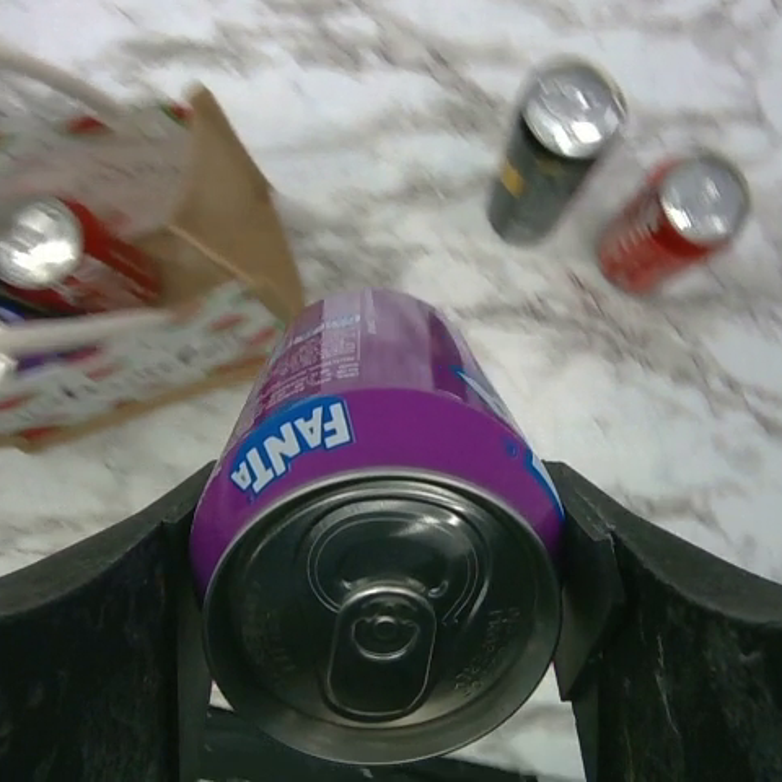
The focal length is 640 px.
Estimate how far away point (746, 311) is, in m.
0.483
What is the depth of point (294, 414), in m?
0.105
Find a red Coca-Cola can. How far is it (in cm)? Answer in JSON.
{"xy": [693, 204], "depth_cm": 36.9}
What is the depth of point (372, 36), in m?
0.490
